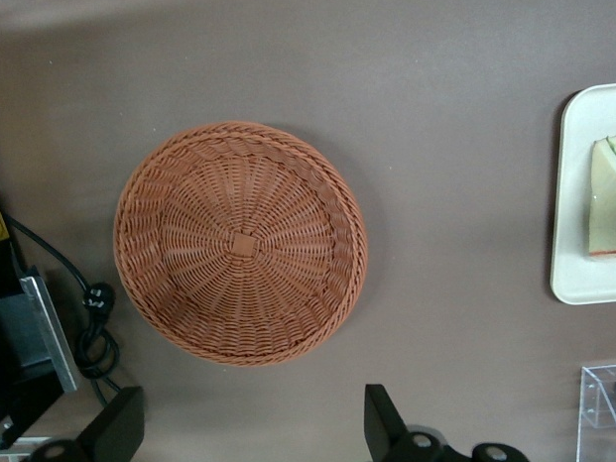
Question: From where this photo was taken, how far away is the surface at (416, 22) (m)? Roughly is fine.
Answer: 0.42 meters

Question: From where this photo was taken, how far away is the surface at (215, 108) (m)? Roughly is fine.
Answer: 0.45 meters

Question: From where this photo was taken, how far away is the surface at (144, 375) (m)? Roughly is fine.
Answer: 0.55 meters

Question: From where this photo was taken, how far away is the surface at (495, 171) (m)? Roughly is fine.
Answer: 0.46 meters

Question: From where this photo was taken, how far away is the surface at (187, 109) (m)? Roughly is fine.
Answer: 0.45 meters

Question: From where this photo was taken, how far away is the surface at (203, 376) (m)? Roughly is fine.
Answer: 0.55 meters

